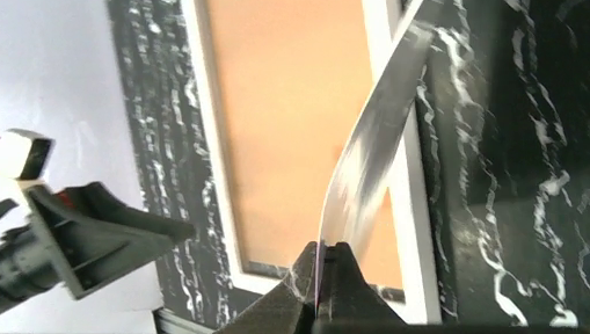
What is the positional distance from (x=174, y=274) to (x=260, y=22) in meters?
0.501

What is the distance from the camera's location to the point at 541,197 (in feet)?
1.123

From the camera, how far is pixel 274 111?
57.8 centimetres

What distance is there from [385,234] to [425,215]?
58 mm

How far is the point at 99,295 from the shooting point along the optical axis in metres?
0.917

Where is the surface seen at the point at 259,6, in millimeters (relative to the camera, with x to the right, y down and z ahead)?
(-38, -177, 574)

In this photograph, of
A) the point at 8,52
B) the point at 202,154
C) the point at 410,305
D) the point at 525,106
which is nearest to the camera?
the point at 525,106

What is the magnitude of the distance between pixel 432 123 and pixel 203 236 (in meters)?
0.465

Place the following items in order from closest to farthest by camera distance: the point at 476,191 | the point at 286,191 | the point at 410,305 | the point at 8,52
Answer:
the point at 476,191 < the point at 410,305 < the point at 286,191 < the point at 8,52

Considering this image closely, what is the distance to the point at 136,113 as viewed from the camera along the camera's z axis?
2.996 ft

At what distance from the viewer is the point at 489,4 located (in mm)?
358

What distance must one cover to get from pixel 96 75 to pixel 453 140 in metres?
0.736

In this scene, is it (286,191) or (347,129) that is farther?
(286,191)

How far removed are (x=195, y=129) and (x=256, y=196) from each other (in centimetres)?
17.2

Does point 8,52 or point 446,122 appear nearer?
point 446,122

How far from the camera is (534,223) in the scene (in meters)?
0.349

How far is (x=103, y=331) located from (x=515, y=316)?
76.9 centimetres

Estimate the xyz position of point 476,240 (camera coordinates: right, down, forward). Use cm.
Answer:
(14.7, 5.9, 39.1)

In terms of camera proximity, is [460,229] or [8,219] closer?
[460,229]

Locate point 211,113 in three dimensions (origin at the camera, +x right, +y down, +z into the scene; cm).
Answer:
(-10.5, -6.9, 66.8)

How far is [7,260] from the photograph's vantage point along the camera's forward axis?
1.535 feet

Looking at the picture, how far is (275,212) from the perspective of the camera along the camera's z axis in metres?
0.608

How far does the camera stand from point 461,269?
1.335ft
